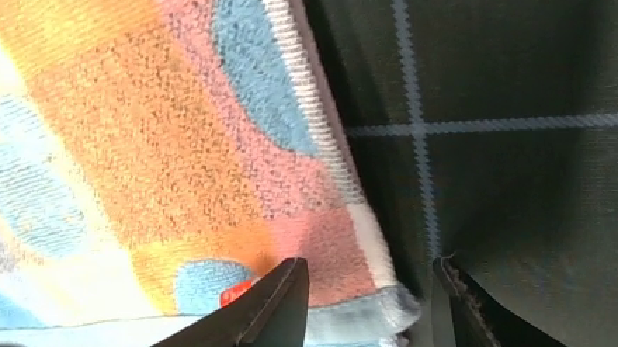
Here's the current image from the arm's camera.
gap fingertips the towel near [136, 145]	8cm
